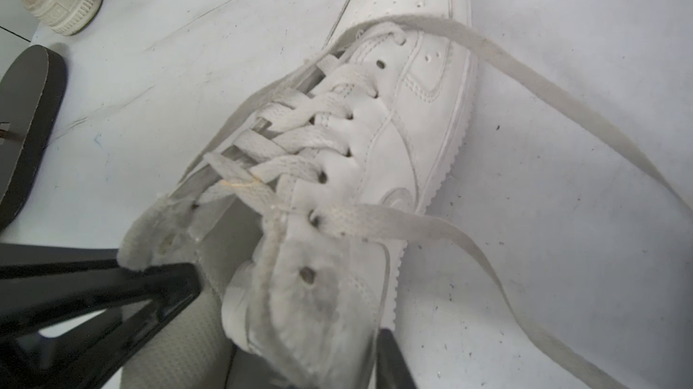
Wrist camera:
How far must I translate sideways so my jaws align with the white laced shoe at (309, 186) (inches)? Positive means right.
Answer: -0.5
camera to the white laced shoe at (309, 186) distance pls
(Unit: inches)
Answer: 3.7
